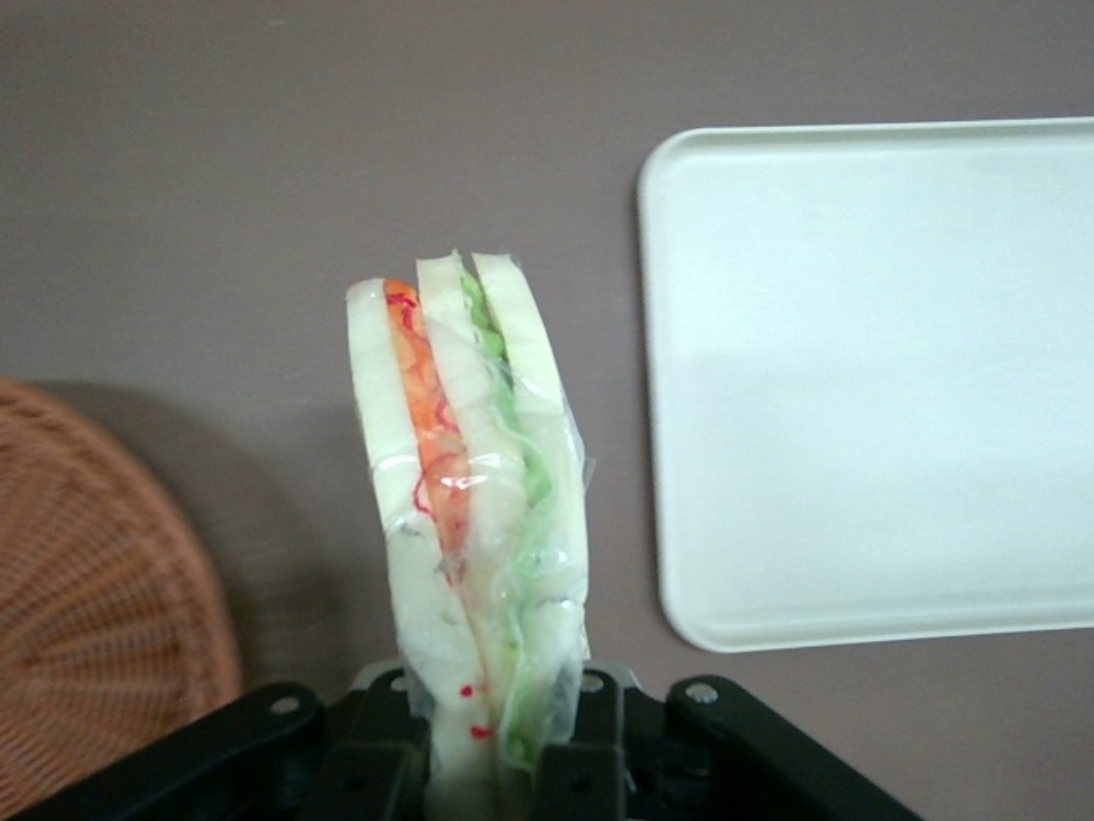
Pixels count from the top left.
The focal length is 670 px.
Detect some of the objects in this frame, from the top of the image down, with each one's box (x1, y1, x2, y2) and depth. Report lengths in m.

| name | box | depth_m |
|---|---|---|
| white tray | [639, 118, 1094, 652] | 0.347 |
| brown wicker basket | [0, 378, 241, 818] | 0.314 |

